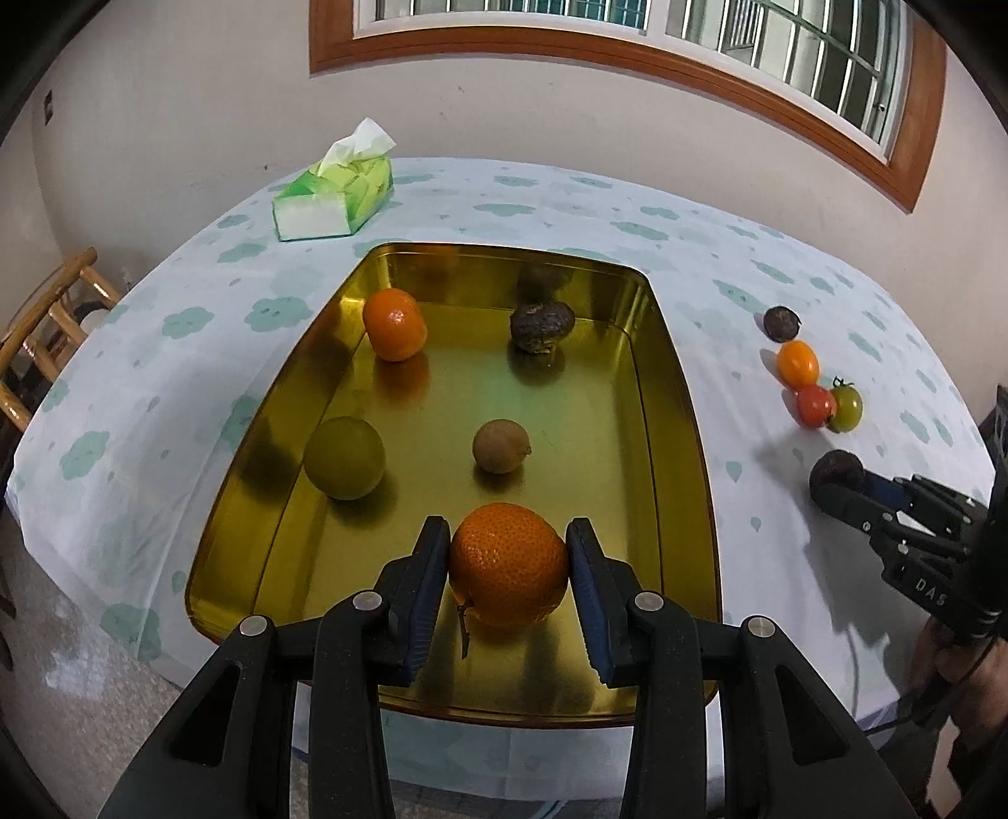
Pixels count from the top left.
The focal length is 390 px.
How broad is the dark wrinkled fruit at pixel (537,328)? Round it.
about 4cm
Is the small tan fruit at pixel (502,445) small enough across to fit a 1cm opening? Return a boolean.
false
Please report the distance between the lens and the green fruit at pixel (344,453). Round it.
about 15cm
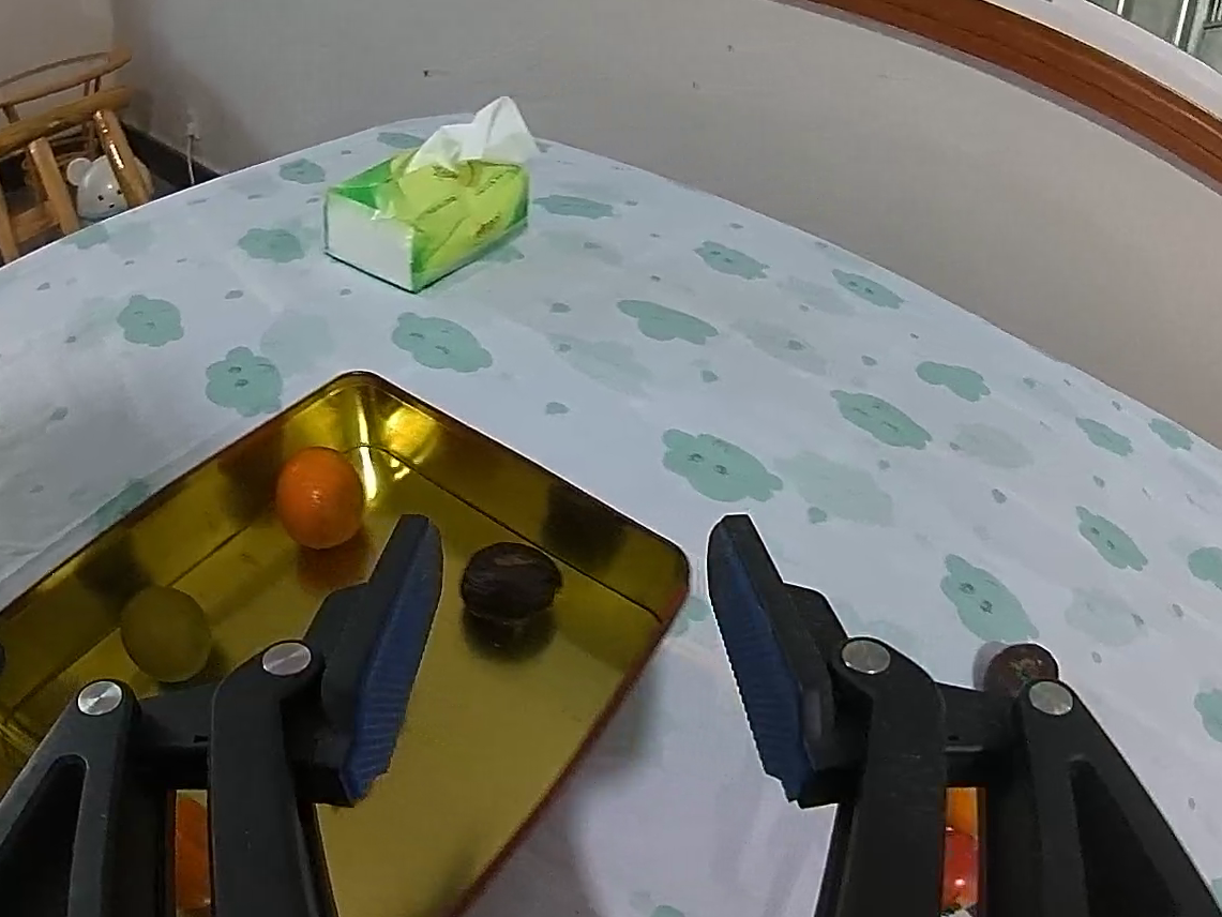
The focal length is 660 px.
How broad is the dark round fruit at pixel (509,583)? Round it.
about 4cm
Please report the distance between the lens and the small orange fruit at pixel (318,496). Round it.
about 25cm
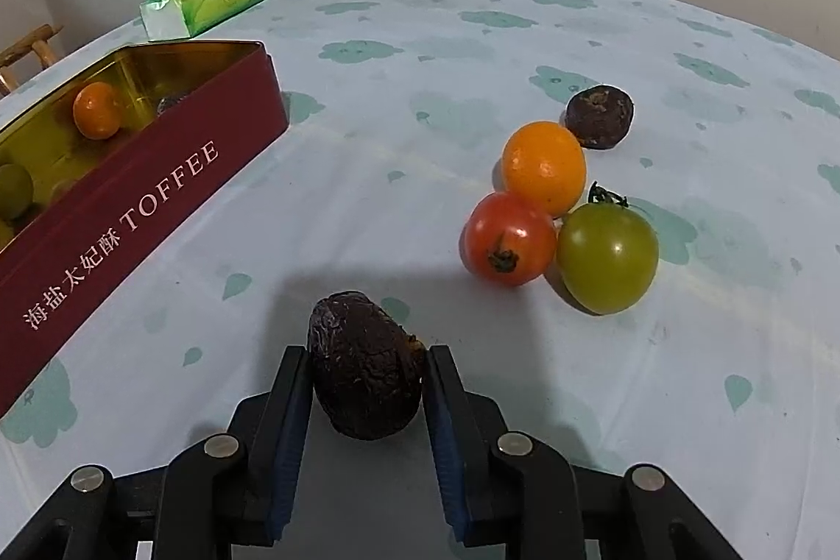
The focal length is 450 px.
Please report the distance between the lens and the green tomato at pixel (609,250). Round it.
about 12cm
